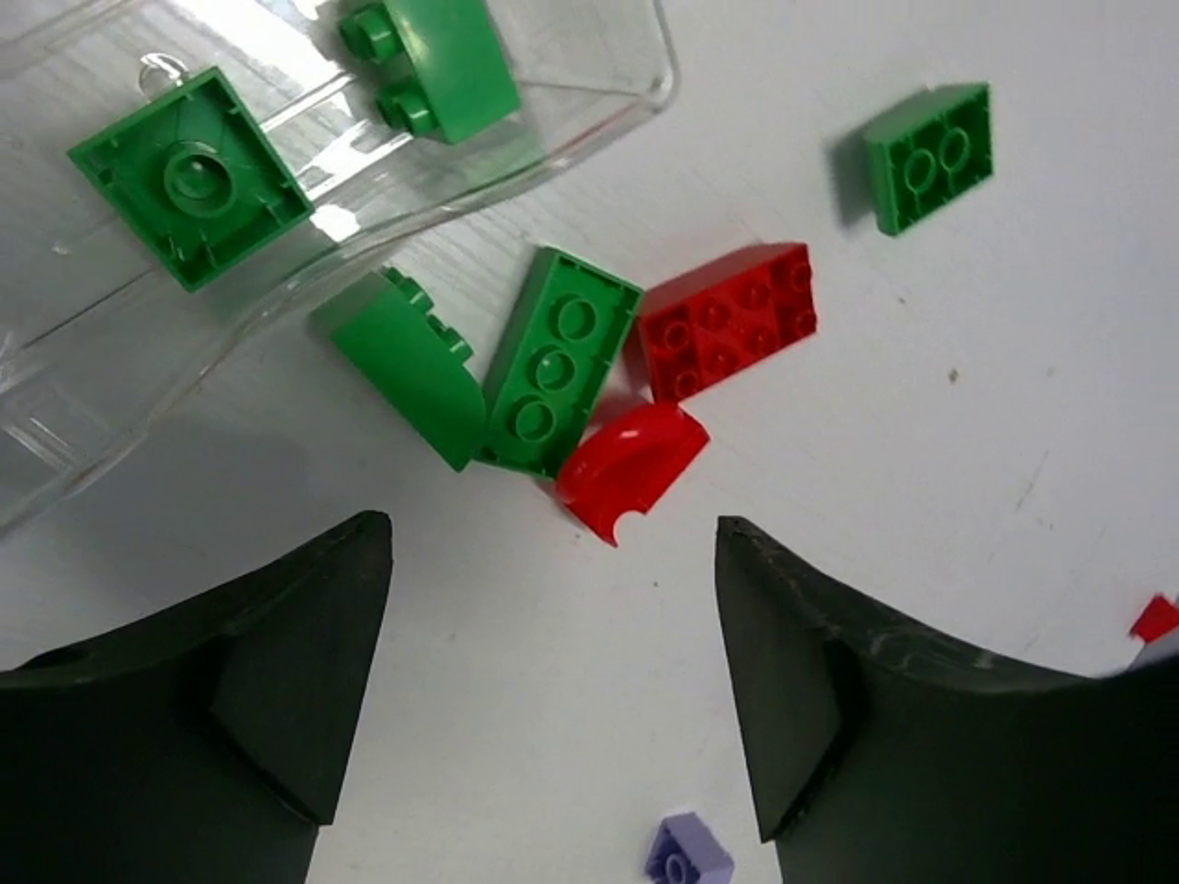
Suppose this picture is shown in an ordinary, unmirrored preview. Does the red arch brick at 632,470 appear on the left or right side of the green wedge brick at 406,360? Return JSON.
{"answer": "right"}
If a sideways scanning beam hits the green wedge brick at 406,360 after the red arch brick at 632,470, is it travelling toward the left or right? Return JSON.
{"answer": "left"}
